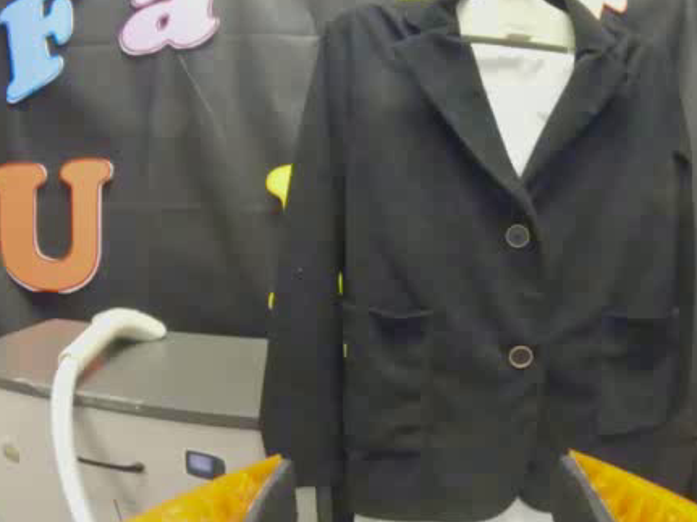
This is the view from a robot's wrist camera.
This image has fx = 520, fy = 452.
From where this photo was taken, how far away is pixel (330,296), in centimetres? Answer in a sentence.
The depth of pixel (330,296) is 48.3 cm.

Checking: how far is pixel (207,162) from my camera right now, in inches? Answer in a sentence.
The z-distance from the camera to pixel (207,162) is 36.7 in.

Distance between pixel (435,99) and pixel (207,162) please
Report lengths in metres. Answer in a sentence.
Taking depth into account, pixel (435,99) and pixel (207,162) are 0.581 m apart.

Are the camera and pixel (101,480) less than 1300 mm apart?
Yes.

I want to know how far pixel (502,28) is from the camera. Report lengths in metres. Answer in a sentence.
The estimated depth of pixel (502,28) from the camera is 0.510 m.

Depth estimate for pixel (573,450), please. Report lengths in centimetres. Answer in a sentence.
Pixel (573,450) lies at roughly 46.1 cm from the camera.

